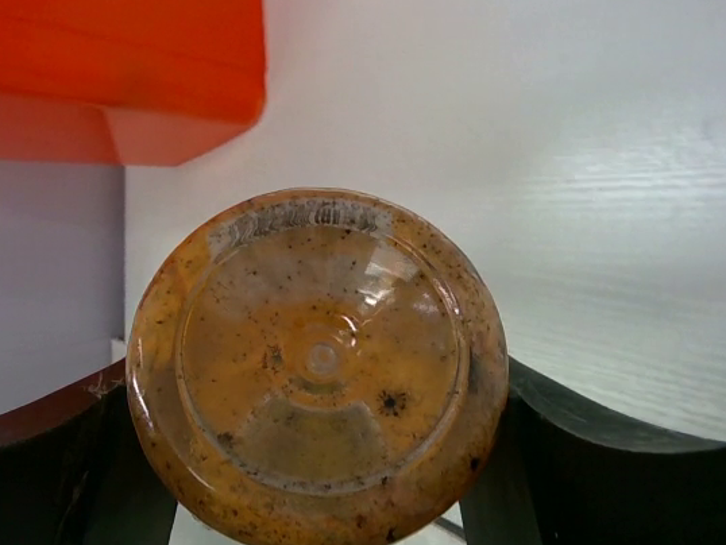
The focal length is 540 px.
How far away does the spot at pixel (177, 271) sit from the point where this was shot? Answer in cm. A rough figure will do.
~9 centimetres
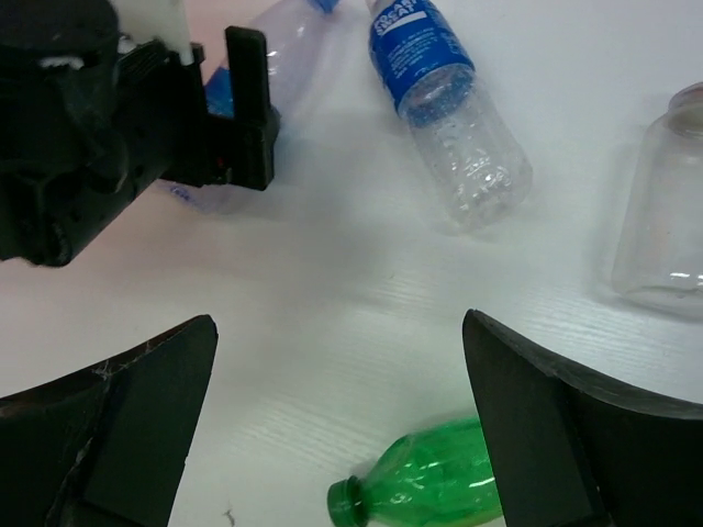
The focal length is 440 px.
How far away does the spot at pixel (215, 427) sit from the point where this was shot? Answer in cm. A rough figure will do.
~35 centimetres
